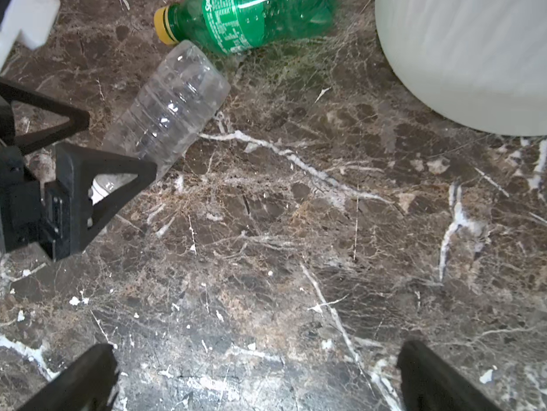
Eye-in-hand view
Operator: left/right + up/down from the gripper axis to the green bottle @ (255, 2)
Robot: Move 2 mm to the right and 106 mm up.
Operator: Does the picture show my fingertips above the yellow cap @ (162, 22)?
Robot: No.
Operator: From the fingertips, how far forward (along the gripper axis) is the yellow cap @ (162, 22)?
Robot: Roughly 246 mm.
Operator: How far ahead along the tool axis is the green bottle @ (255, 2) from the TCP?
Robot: Roughly 198 mm.
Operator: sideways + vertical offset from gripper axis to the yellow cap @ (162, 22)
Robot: The sideways and vertical offset from the gripper's axis to the yellow cap @ (162, 22) is 84 mm to the left and 94 mm up.
